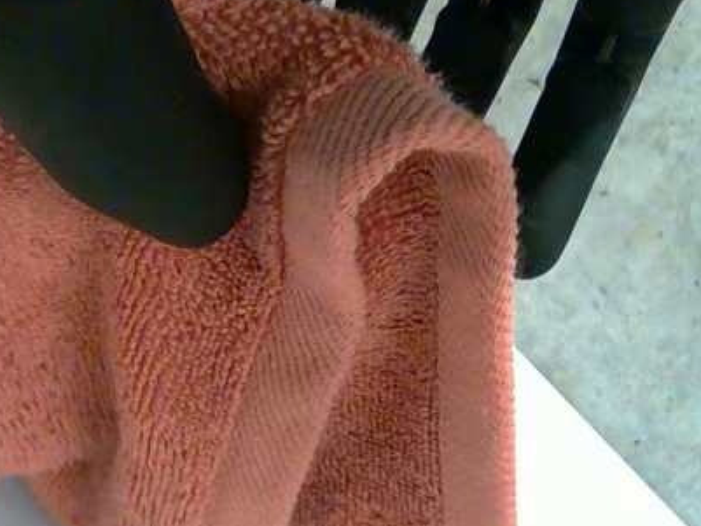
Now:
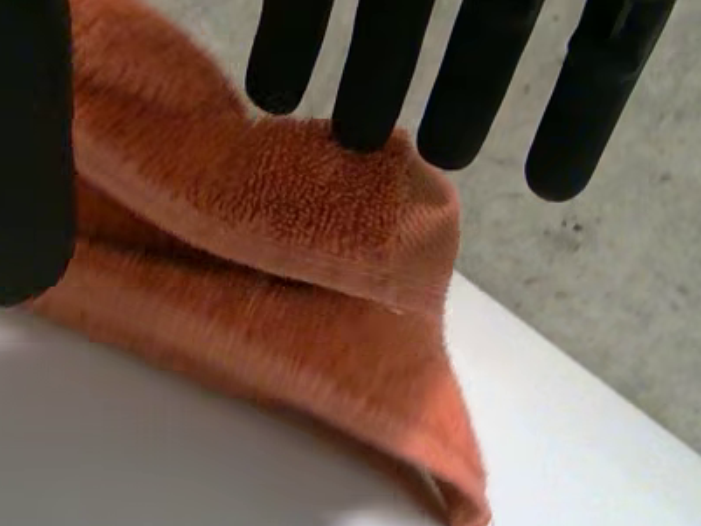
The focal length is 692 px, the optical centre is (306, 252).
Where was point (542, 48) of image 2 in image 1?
[520, 66]
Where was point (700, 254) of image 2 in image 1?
[622, 263]
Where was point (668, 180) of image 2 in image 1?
[606, 195]
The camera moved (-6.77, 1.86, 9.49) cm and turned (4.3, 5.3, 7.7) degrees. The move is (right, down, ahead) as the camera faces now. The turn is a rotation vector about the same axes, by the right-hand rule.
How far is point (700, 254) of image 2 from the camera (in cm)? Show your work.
In image 1: (622, 263)
Lens distortion: small
Without the rotation = (622, 263) rotated by (-4.3, -5.3, -7.7) degrees = (550, 277)
Parallax in x = 550 - 700 = -150 px
Pixels from centre = 550 - 306 = 244 px
Depth = (focal length * move right - pixels from centre * move ahead) / parallax = (692 * (-6.77) - 244 * 9.49) / (-150) = (-4684.84 - 2315.56) / (-150) = -7000.4 / (-150) = 46.7 cm
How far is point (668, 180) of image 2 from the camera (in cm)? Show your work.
In image 1: (606, 195)
Lens distortion: small
Without the rotation = (606, 195) rotated by (-4.3, -5.3, -7.7) degrees = (525, 214)
Parallax in x = 525 - 668 = -143 px
Pixels from centre = 525 - 306 = 219 px
Depth = (focal length * move right - pixels from centre * move ahead) / parallax = (692 * (-6.77) - 219 * 9.49) / (-143) = (-4684.84 - 2078.31) / (-143) = -6763.15 / (-143) = 47.3 cm
